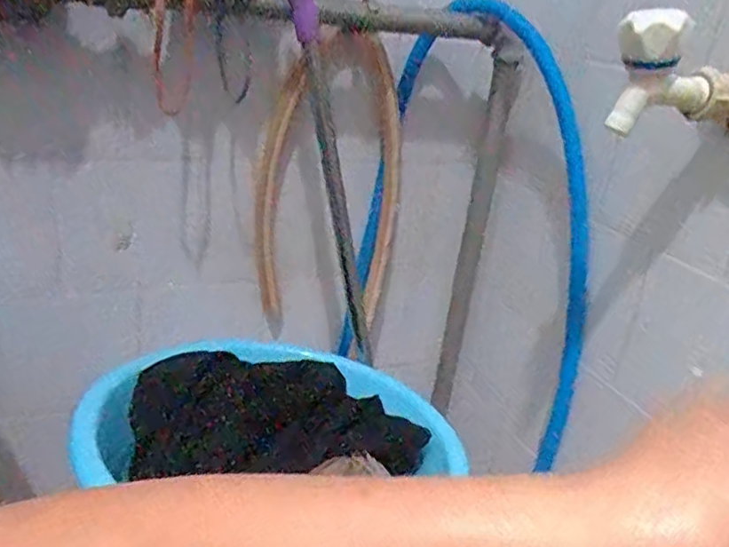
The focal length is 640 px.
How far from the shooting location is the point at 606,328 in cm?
62.6

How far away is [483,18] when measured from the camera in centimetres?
69.5

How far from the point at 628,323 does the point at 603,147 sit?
170mm

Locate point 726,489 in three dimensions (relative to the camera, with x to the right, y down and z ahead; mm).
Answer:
(116, 69, 204)

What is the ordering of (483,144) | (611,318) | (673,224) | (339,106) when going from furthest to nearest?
(483,144)
(339,106)
(611,318)
(673,224)

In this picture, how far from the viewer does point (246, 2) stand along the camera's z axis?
606 mm

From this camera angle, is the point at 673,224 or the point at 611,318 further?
the point at 611,318

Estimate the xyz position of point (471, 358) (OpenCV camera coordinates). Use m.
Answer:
(0.148, 0.118, 0.883)

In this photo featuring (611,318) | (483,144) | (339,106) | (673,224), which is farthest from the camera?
(483,144)

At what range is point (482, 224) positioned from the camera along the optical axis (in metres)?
0.813

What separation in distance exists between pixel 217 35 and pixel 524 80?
339 mm

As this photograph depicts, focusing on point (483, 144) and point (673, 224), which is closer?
point (673, 224)

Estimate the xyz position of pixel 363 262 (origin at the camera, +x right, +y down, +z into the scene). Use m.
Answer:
(-0.001, -0.014, 0.794)

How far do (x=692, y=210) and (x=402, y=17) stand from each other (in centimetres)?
34.8

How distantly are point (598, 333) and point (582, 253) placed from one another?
0.280ft

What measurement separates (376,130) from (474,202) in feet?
0.514

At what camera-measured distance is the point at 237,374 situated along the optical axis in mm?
633

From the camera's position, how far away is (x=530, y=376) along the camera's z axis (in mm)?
859

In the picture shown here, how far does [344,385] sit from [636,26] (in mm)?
436

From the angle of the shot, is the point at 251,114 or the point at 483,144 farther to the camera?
the point at 483,144

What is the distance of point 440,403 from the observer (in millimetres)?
913

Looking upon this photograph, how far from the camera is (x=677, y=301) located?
1.837 feet

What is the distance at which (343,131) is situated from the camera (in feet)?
2.406
